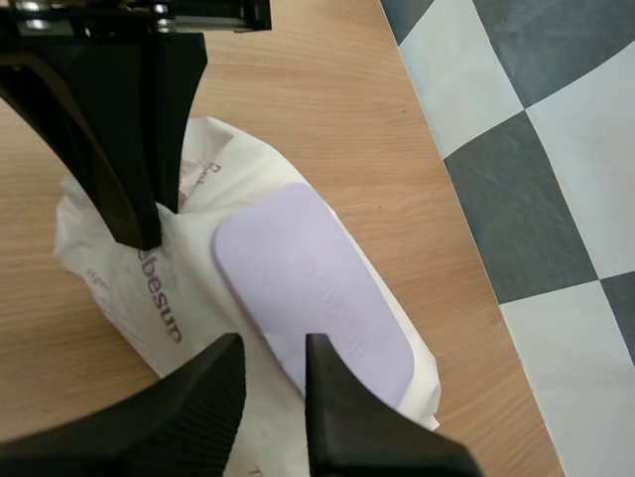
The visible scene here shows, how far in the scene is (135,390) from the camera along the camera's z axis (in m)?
0.19

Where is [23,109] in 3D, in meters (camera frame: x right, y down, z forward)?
(-0.091, -0.041, 0.117)

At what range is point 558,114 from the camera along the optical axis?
12.42 inches

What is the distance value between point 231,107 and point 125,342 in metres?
0.18

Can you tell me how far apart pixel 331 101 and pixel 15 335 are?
0.28m

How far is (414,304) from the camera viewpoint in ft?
1.01

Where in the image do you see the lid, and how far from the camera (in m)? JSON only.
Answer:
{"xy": [317, 298], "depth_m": 0.172}

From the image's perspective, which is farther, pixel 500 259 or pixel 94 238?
pixel 500 259

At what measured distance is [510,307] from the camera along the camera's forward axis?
355mm

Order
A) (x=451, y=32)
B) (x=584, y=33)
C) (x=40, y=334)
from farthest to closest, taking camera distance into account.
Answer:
(x=451, y=32) → (x=584, y=33) → (x=40, y=334)

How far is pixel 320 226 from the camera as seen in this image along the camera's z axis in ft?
0.62

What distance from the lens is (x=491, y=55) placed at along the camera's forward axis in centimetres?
34.9

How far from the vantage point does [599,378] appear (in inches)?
11.86

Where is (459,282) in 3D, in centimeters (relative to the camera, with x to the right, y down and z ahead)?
(12.6, 3.6, 34.4)

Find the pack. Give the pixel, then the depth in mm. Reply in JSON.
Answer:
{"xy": [100, 258], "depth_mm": 161}

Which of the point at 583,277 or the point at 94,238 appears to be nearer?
the point at 94,238

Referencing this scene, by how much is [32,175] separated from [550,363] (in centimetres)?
40.1

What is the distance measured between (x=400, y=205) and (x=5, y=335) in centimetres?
28.1

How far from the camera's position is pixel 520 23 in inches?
12.87
